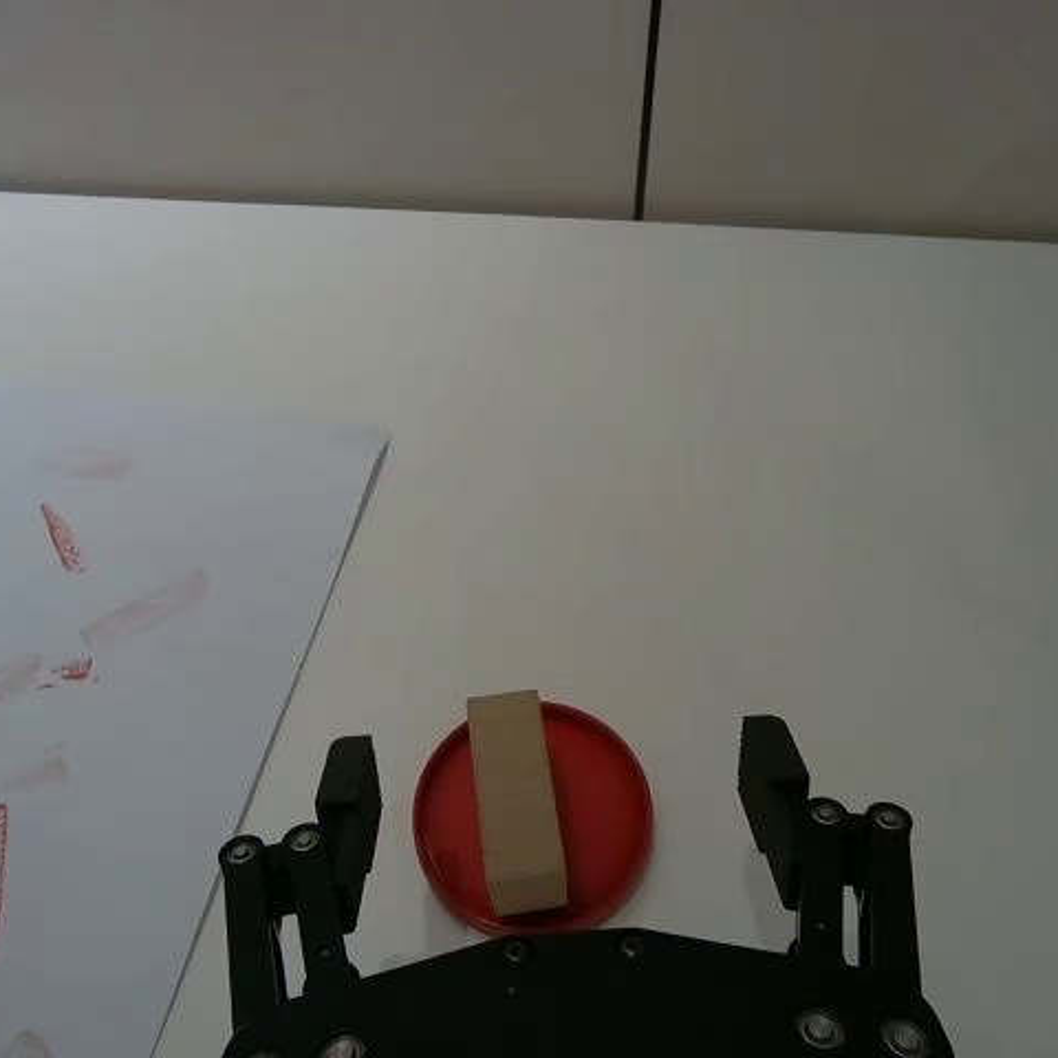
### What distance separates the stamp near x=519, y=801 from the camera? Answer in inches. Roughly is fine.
8 inches

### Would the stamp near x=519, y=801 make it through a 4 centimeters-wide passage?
yep

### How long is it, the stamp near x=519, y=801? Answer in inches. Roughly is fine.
2 inches

